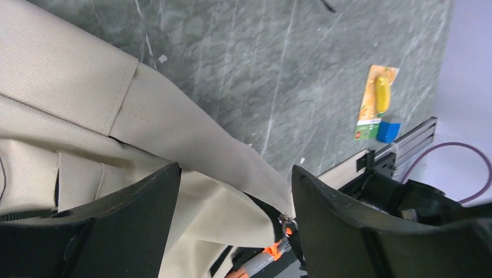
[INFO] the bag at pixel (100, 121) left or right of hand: left
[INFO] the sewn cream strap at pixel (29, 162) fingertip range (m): 0.116
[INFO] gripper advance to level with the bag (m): 0.016
